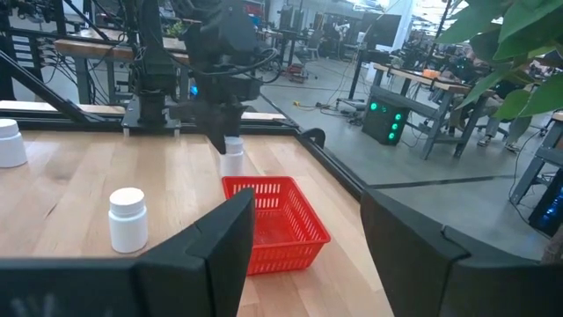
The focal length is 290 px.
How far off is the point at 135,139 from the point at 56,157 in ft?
0.495

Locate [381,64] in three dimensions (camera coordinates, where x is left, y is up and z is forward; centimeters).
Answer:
(-127.2, 119.1, 358.9)

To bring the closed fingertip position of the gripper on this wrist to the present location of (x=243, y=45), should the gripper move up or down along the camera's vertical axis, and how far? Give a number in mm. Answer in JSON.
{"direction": "up", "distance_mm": 185}

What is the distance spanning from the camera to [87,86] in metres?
1.834

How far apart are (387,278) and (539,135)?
17.051 ft

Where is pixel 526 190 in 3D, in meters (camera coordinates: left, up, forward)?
(-2.312, -0.303, 2.642)

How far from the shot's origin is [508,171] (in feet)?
11.228

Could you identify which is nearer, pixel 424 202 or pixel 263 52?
pixel 263 52

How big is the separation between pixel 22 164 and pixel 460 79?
4.054m

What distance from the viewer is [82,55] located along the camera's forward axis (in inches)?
66.87

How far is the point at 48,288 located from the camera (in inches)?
1.34

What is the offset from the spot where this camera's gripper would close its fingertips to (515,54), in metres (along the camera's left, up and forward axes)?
(-0.109, 0.072, 0.034)

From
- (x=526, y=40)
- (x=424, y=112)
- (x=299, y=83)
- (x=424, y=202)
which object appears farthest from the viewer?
(x=299, y=83)

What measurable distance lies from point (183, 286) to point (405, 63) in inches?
164.63

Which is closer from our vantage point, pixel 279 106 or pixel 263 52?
pixel 263 52

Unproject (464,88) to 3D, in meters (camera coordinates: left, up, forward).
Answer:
(-1.995, 0.763, 3.066)

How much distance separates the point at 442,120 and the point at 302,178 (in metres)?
3.202

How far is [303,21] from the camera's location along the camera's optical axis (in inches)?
185.94

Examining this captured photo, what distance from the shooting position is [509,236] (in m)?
2.095

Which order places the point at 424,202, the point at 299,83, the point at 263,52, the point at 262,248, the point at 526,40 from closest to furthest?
the point at 526,40 → the point at 262,248 → the point at 263,52 → the point at 424,202 → the point at 299,83

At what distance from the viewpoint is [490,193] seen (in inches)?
108.82

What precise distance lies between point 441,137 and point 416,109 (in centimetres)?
47.9

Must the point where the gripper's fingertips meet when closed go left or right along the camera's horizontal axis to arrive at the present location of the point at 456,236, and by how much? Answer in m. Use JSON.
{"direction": "right", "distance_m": 0.032}

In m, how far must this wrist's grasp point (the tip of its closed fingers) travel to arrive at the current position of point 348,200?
0.446

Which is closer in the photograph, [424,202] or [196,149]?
[196,149]

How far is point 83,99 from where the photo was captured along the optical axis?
72.64 inches

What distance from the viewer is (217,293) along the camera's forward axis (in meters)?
0.066
